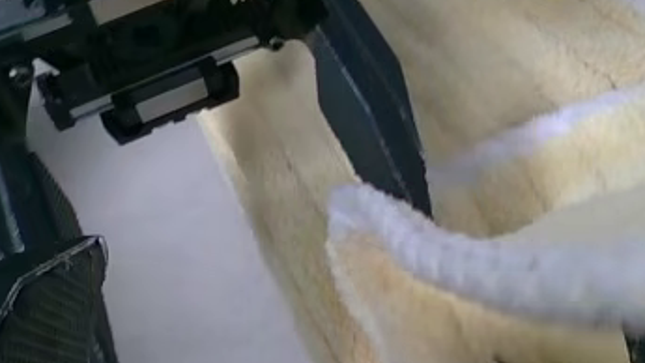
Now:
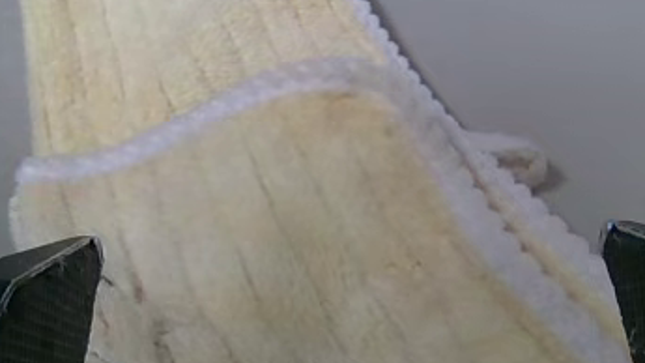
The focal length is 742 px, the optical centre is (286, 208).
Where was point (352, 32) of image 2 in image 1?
[609, 18]
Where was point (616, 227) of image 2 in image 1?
on the gripper
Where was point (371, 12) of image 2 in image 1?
out of view
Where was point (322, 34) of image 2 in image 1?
[570, 34]
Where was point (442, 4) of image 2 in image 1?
out of view
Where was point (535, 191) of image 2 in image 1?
out of view
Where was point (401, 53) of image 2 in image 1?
out of view
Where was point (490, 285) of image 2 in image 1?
out of view
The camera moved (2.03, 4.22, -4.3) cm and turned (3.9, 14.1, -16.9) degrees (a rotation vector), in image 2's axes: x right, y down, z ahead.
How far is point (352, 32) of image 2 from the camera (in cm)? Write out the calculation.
Match in image 1: (609, 18)
Lens distortion: small
Corrected for the turn = (609, 18) rotated by (-3.9, -14.1, 16.9) degrees = (439, 150)
Parallax in y = 150 - 32 = 118 px
Pixels from centre = 150 - 208 = -58 px
Depth = (focal length × move down - pixels from centre × move ahead) / parallax = (742 × 4.22 - (-58) × (-4.3)) / 118 = (3131.24 - 249.4) / 118 = 2881.84 / 118 = 24.4 cm
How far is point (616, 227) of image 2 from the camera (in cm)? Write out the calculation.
Match in image 1: it moves with the camera, so can't triangulate
Estimated depth ≈ 10.2 cm
